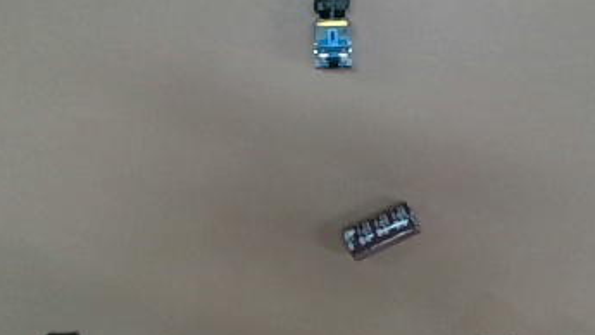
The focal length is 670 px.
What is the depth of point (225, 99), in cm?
58.0
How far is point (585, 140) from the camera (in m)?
0.574
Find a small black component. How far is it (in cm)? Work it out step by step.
Position in the image: (390, 225)
Edge pixels: (347, 246), (413, 215)
Size in pixels = √((413 - 347)² + (246 - 215)²) = 73 px
Physical size ≈ 6.2 cm
Distance = focal length · physical size / size in pixels = 670 · 6.2 / 73 = 56.9 cm
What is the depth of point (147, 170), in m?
0.593
